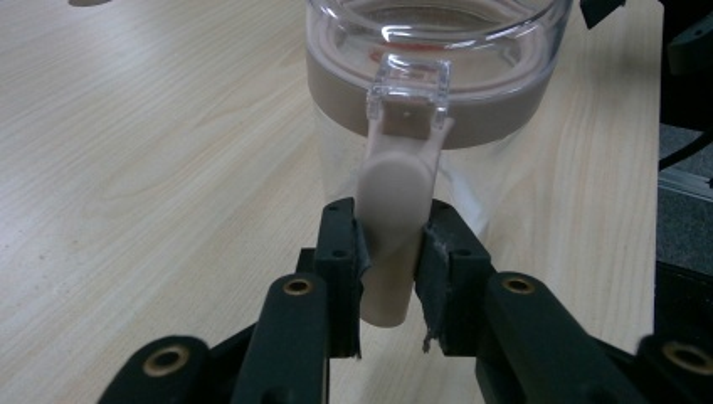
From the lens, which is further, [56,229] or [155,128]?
[155,128]

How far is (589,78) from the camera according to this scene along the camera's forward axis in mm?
266

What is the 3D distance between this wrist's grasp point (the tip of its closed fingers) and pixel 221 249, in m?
0.094

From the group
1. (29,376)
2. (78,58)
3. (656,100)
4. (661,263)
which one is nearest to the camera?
(29,376)

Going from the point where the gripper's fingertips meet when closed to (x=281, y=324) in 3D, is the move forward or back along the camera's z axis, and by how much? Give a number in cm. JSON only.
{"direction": "back", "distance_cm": 5.3}

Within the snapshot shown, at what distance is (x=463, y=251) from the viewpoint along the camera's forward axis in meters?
0.077

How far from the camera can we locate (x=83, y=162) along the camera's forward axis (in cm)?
20.8

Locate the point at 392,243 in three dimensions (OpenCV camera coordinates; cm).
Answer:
(0.9, 1.0, 8.8)

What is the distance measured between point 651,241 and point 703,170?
1.338 m

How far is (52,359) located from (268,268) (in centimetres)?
8.6

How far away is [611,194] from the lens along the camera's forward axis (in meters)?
0.194

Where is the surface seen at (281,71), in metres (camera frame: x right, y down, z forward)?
(-0.056, -0.097, 0.271)

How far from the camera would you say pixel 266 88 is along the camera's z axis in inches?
10.12

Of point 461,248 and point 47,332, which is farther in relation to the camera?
point 47,332

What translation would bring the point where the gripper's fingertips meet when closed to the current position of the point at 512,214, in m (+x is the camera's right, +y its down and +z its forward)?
(0.069, -0.001, 0.071)

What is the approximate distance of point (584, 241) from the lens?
0.572 ft

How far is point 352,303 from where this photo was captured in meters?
0.075

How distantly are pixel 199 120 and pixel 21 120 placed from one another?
0.115 meters

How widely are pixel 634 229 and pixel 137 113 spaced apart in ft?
0.971

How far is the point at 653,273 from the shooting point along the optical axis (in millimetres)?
163

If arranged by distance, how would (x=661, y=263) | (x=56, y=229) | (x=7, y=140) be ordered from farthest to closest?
(x=661, y=263), (x=7, y=140), (x=56, y=229)

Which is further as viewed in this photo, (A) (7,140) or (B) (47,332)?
(A) (7,140)

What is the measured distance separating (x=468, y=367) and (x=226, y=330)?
9.6 centimetres

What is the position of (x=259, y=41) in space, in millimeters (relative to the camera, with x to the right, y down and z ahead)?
(-80, -133, 301)

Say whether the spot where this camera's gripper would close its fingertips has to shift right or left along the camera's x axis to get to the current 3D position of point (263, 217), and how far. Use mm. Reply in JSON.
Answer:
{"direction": "left", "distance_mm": 56}

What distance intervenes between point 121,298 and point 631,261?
0.228 m

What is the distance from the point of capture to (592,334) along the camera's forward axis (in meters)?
0.146
